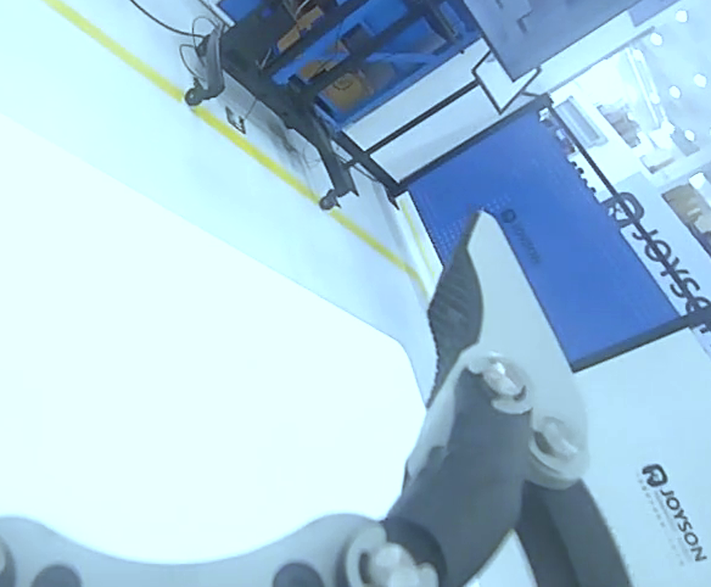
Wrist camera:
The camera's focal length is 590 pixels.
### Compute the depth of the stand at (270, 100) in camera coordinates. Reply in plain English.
From where the picture was taken, the stand at (270, 100) is about 2.71 m away.

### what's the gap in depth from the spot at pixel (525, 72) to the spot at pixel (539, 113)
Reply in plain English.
Behind the spot at pixel (525, 72), at a greater camera distance, sits the spot at pixel (539, 113), by 1.01 m.

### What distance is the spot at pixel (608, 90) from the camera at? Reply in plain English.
The spot at pixel (608, 90) sits 5.80 m from the camera.

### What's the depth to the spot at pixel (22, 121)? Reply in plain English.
The camera is separated from the spot at pixel (22, 121) by 1.40 m.

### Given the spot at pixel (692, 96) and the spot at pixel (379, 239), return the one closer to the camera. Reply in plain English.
Between the spot at pixel (692, 96) and the spot at pixel (379, 239), the one closer to the camera is the spot at pixel (379, 239).

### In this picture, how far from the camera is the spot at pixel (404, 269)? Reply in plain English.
The spot at pixel (404, 269) sits 3.80 m from the camera.

